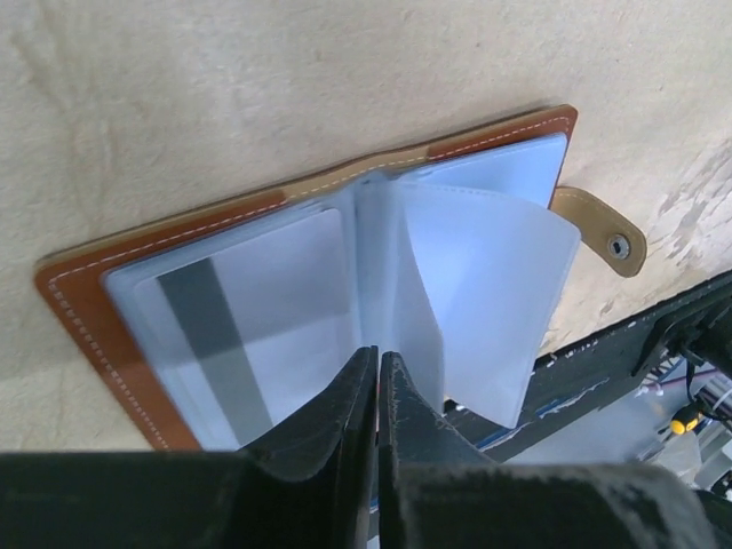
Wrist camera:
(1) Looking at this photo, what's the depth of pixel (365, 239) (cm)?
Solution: 14.6 centimeters
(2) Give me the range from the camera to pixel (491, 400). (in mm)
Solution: 173 millimeters
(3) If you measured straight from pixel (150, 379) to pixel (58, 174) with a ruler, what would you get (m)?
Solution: 0.062 meters
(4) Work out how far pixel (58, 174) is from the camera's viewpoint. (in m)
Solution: 0.103 meters
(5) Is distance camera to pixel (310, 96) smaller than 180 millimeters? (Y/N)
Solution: Y
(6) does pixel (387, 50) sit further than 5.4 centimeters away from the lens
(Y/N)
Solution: Y
